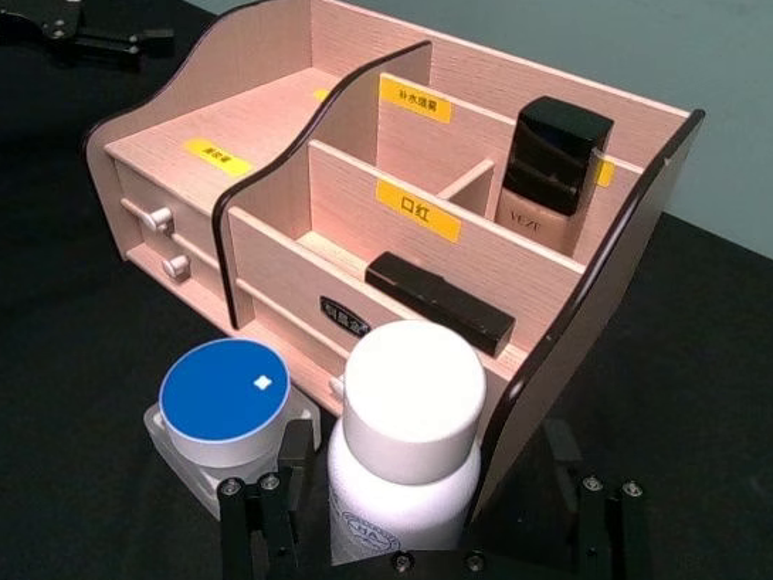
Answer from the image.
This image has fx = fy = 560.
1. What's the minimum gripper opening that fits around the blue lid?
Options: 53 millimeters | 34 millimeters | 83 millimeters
53 millimeters
